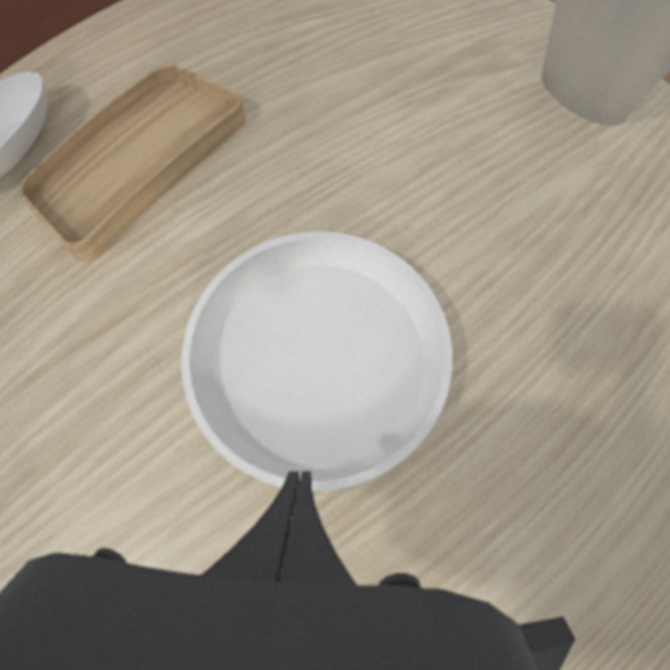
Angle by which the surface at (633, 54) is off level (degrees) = 82
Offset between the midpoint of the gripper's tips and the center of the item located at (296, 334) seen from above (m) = 0.043
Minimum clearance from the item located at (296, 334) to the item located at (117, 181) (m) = 0.065
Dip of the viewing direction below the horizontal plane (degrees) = 70
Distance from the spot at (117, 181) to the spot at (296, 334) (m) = 0.128
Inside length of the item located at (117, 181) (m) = 0.111
